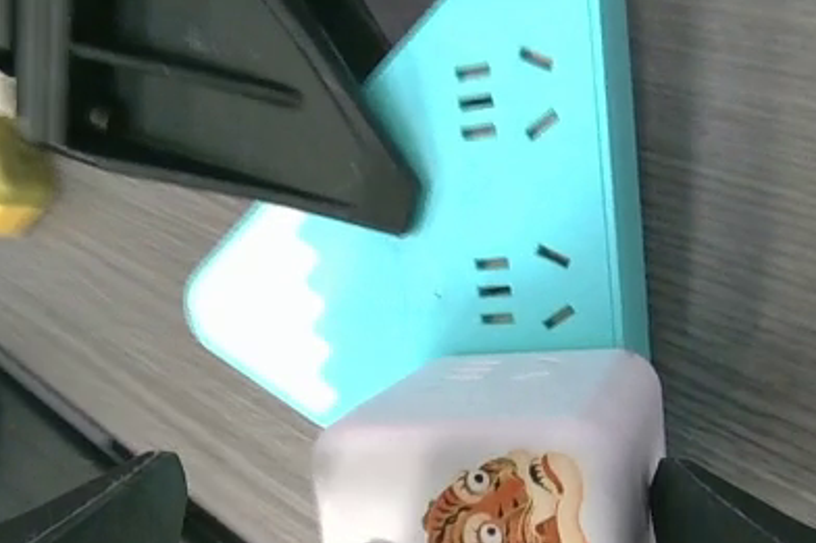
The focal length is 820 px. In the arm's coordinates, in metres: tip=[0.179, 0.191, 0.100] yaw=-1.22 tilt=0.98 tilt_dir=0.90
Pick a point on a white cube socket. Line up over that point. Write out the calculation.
White cube socket: pixel (481, 489)
Spot straight below the gripper: (412, 471)
Error right in the image ~ 0.017 m
Error up in the image ~ 0.000 m
Image right, in the arm's axes = (cos(yaw), sin(yaw)) = (cos(-1.22), sin(-1.22)) = (0.344, -0.939)
Image up, in the arm's axes = (-sin(yaw), cos(yaw)) = (0.939, 0.344)
Move = error right * image right + error up * image up = 0.017 * (0.344, -0.939) + 0.000 * (0.939, 0.344) = (0.006, -0.016) m
New position = tip + move = (0.179, 0.191) + (0.006, -0.016) = (0.185, 0.175) m
Distance to move = sqrt(0.006**2 + (-0.016)**2) = 0.017 m
Lined up before the move (within 0.02 m)? 0.017 < 0.02, so yes
